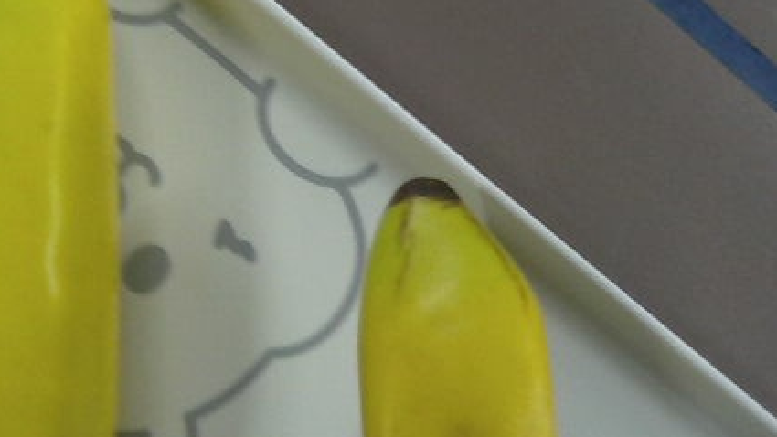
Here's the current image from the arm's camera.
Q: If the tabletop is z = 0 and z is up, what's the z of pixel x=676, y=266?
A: It's 0 mm up.
